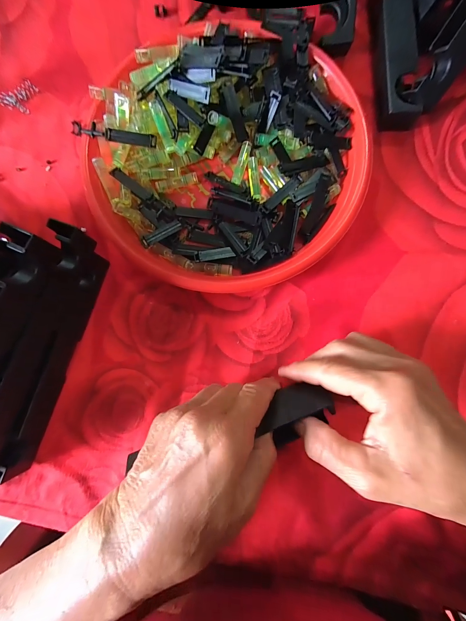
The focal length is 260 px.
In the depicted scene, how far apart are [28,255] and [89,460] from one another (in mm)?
181

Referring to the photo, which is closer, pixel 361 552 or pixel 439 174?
pixel 361 552

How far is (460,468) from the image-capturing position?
142 millimetres

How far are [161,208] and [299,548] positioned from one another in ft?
1.061

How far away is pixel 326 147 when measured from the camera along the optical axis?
9.31 inches

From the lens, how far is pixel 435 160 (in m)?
0.257

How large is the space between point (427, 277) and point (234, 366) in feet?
0.641

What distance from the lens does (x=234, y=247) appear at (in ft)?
0.792

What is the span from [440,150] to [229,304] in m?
0.259

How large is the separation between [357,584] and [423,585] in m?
0.053

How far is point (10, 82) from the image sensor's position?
0.271 meters

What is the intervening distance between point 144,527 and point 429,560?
9.50 inches

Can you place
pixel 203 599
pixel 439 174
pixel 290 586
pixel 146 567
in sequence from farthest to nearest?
pixel 439 174
pixel 290 586
pixel 203 599
pixel 146 567

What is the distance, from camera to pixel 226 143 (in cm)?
25.1

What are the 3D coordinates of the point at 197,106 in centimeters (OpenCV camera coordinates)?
(-3.1, -18.0, 22.9)

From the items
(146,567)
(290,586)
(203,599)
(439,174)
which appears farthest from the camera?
(439,174)

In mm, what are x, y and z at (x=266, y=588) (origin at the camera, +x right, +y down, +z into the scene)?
(27, 226, 211)

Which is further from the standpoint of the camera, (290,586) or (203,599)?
(290,586)

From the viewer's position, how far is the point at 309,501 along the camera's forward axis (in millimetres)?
224

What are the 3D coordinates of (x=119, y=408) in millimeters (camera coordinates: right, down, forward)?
(-103, 88, 235)

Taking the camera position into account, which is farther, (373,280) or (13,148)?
(13,148)

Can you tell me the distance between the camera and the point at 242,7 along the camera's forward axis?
0.274 meters

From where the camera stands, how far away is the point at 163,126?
9.22 inches
